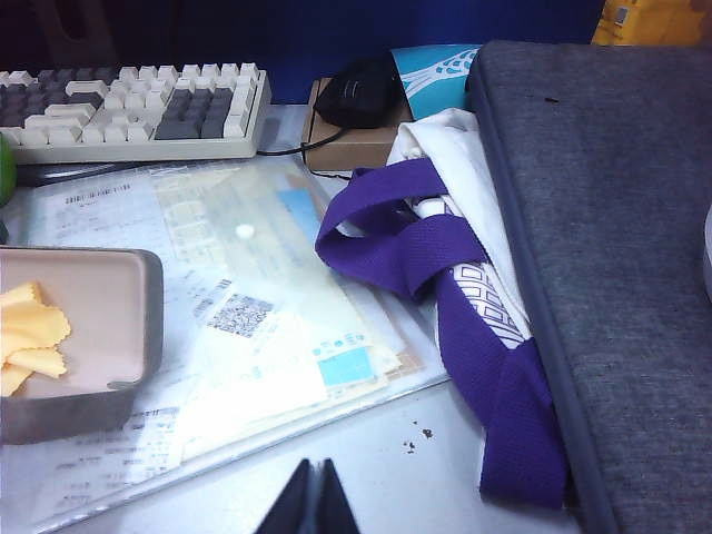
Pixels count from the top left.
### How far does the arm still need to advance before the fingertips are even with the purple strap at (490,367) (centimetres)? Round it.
12

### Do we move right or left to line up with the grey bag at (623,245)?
right

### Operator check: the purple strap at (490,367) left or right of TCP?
right

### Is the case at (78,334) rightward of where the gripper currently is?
no

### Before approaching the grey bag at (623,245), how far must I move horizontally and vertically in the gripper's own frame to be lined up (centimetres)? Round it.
right: 13; down: 4

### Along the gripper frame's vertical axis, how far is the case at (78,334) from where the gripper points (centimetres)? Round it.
down: 7

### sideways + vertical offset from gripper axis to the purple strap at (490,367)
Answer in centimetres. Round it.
right: 7; down: 8

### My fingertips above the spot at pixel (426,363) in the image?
no

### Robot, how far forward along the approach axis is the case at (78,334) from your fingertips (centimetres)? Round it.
13

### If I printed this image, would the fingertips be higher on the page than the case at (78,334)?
no

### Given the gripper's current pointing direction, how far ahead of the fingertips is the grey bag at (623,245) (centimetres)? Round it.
16

